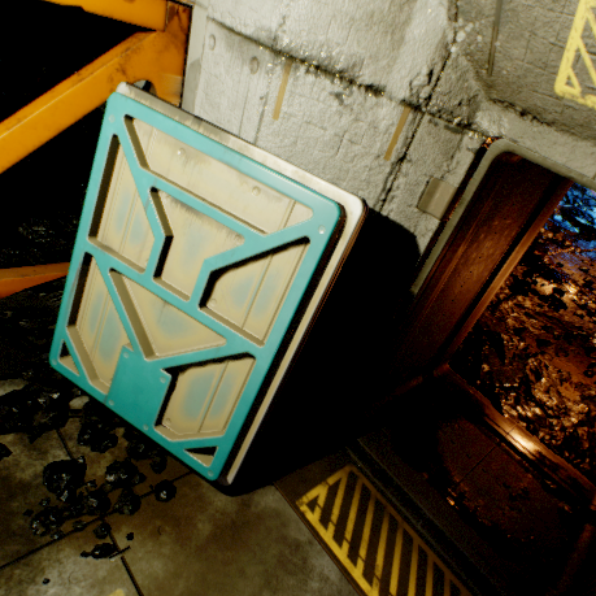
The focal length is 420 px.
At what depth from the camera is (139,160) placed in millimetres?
2430

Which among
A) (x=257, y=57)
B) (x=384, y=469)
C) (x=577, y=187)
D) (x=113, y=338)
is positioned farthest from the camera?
(x=577, y=187)

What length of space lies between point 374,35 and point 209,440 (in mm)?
2366

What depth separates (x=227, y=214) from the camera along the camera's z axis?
2.26m

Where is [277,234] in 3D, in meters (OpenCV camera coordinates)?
(-0.10, -0.31, 2.17)

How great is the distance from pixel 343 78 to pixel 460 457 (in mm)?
3122

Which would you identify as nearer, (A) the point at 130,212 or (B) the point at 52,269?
(A) the point at 130,212

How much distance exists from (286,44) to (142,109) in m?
0.84

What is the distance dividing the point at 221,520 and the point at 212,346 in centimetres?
117

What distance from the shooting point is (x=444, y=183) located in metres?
2.36

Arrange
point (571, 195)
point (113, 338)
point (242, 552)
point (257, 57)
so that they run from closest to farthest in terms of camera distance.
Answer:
1. point (257, 57)
2. point (242, 552)
3. point (113, 338)
4. point (571, 195)

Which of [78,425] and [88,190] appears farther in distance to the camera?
[78,425]

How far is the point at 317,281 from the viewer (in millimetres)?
2232

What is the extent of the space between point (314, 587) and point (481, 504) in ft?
5.24

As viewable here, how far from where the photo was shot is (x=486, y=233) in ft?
9.99

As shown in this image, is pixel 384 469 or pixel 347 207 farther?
pixel 384 469

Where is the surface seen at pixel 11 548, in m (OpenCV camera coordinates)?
(-1.55, 1.36, 2.16)

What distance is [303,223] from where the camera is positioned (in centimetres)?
211

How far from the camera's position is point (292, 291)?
7.14 ft

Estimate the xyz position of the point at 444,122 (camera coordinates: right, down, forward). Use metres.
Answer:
(0.76, -0.89, 2.23)

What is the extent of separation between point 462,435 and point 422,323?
1310mm

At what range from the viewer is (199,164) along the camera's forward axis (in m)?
2.36

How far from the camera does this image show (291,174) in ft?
7.25
